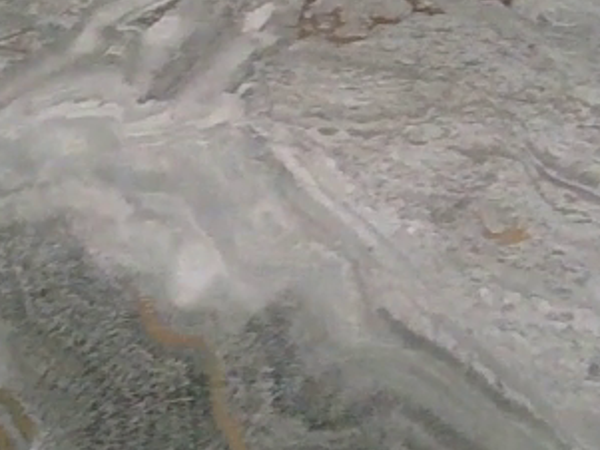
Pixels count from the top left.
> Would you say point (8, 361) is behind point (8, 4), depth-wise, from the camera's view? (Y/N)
N
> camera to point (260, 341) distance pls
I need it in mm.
Maybe 160mm.
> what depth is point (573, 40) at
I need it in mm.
Approximately 193mm.
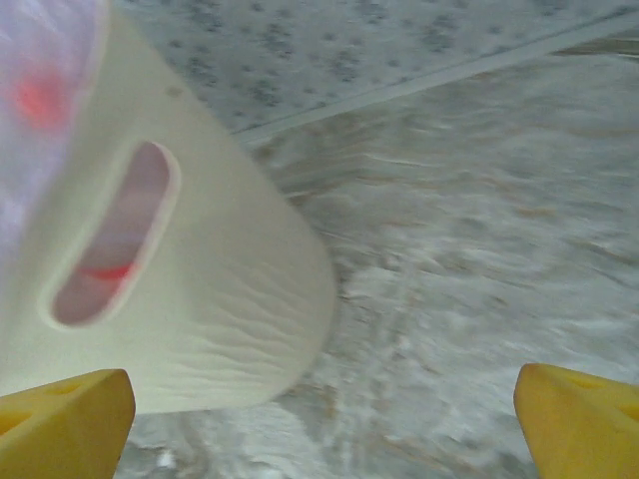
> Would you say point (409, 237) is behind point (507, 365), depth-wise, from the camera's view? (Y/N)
Y
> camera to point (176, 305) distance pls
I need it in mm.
Maybe 210mm.
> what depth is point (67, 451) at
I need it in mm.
Approximately 72mm.
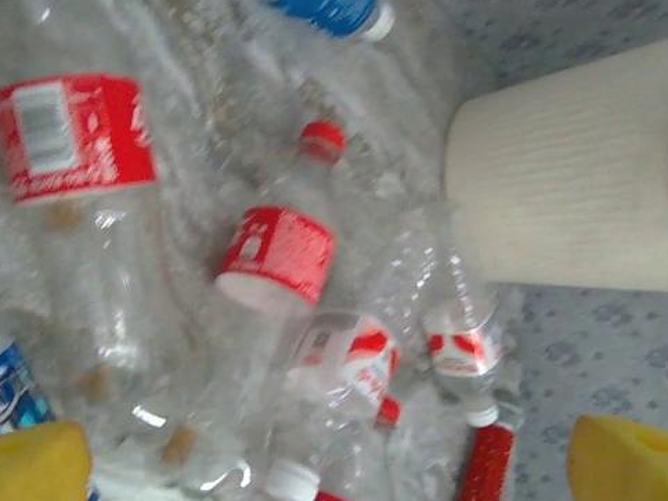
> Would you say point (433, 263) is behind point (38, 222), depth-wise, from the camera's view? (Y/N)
Y
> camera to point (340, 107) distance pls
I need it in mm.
Maybe 449mm.
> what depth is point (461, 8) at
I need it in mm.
Approximately 653mm.
